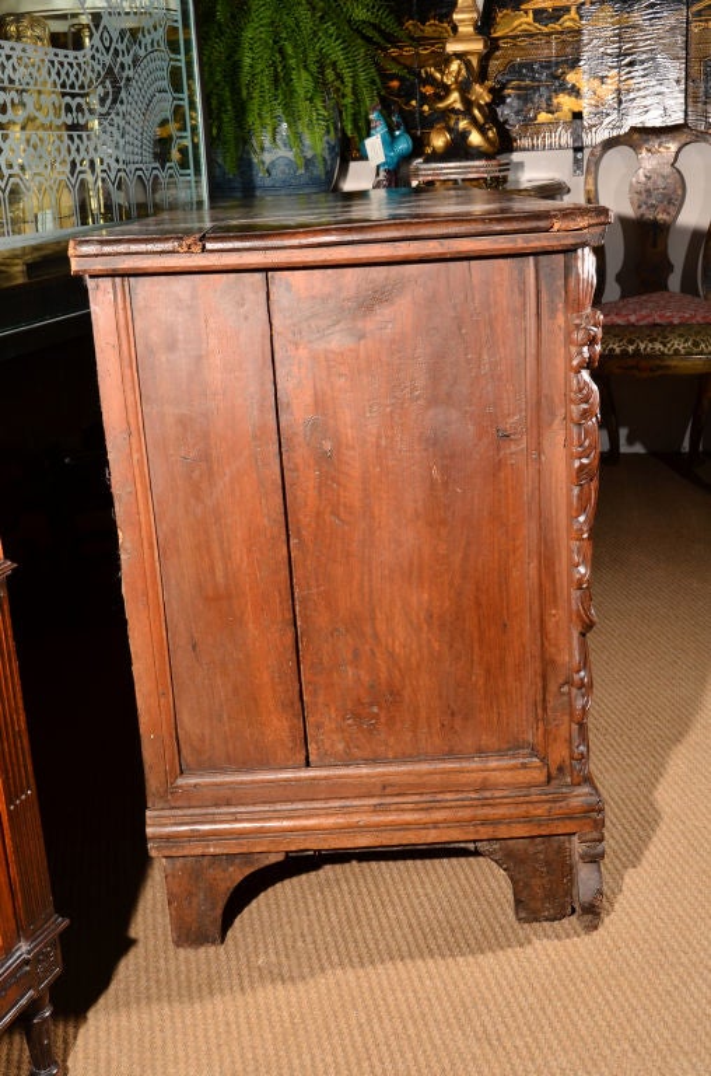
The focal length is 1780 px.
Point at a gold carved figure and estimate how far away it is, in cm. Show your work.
Position in the image: (459, 109)
Edge pixels: (447, 56), (470, 153)
Apparent span = sqrt((470 - 447)^2 + (153 - 56)^2) = 100 px
Physical span ≈ 26.0 cm
Distance = focal length * physical span / apparent span = 1780 * 26.0 / 100 = 462.8 cm
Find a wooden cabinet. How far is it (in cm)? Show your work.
Position in the image: (357, 531)
Edge pixels: (335, 195), (379, 845)
Apparent span = sqrt((379 - 335)^2 + (845 - 195)^2) = 651 px
Physical span ≈ 88.8 cm
Distance = focal length * physical span / apparent span = 1780 * 88.8 / 651 = 242.8 cm
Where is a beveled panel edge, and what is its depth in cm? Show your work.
Position in the image: (360, 781)
Edge pixels: (170, 792), (545, 769)
Apparent span = sqrt((545 - 170)^2 + (792 - 769)^2) = 376 px
Physical span ≈ 52.9 cm
Distance = focal length * physical span / apparent span = 1780 * 52.9 / 376 = 250.4 cm
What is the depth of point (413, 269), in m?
2.320
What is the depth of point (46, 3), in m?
2.939
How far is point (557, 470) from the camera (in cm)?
239.3
